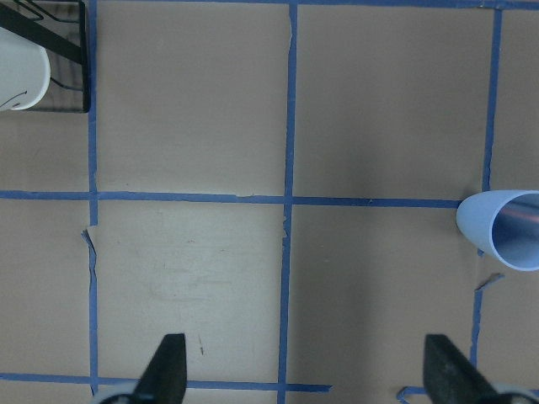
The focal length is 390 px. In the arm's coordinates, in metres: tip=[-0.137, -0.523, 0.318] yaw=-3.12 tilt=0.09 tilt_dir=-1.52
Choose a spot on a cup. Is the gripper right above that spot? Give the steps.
Cup: pixel (489, 212)
Spot straight below the gripper: (285, 243)
Gap right in the picture: about 0.198 m
Gap up in the picture: about 0.040 m
Picture right, in the arm's axes = (cos(yaw), sin(yaw)) = (cos(-3.12), sin(-3.12)) = (-1.000, -0.022)
Picture up, in the arm's axes = (-sin(yaw), cos(yaw)) = (0.022, -1.000)
Move = gap right * picture right + gap up * picture up = 0.198 * (-1.000, -0.022) + 0.040 * (0.022, -1.000) = (-0.197, -0.044) m
Target = tip + move = (-0.137, -0.523) + (-0.197, -0.044) = (-0.334, -0.567) m
Length of the move = sqrt((-0.197)^2 + (-0.044)^2) = 0.202 m
Lined up (within 0.02 m)? 0.202 >= 0.02, so no
